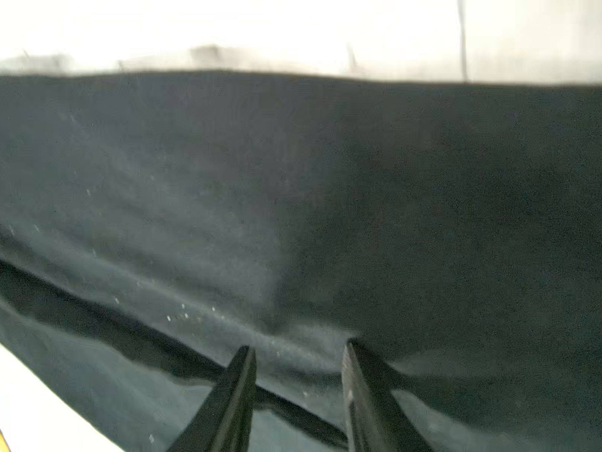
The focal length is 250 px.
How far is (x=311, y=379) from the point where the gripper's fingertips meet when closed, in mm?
17

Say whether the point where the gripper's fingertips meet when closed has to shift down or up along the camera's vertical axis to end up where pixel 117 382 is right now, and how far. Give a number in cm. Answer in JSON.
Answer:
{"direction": "down", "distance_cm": 5.1}

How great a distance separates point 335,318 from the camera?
9.2cm

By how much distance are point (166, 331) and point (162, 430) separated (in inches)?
3.50

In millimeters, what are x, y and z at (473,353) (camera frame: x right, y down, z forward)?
(52, 36, 77)

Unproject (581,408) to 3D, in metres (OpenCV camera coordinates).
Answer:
(0.076, 0.046, 0.069)

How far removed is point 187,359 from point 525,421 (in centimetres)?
14.9

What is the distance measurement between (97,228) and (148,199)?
0.146 ft

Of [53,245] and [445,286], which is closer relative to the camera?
[445,286]

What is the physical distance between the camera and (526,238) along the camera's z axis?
0.062 m

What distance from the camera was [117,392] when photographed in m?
0.181

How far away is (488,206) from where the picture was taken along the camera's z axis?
0.063m

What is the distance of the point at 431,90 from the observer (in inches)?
2.31

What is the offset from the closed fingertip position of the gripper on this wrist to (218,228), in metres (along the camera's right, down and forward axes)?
(-0.033, -0.048, 0.001)

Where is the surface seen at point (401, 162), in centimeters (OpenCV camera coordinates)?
(2.7, -1.6, 6.7)

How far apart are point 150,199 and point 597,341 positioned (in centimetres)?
14.5

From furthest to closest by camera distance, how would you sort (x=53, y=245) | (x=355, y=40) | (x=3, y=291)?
(x=3, y=291)
(x=53, y=245)
(x=355, y=40)

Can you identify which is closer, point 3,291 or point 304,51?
point 304,51

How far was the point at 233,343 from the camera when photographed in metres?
0.120

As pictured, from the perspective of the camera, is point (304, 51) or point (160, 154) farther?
point (160, 154)

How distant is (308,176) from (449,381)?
0.252ft

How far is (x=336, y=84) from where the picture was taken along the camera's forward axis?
6.6 cm

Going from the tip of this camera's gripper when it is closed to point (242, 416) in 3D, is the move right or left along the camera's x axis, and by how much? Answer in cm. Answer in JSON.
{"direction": "left", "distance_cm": 2.0}

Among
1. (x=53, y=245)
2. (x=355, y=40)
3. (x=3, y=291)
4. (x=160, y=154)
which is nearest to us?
(x=355, y=40)

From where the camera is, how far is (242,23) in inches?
2.72

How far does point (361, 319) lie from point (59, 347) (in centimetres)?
22.5

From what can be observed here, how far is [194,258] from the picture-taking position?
108 millimetres
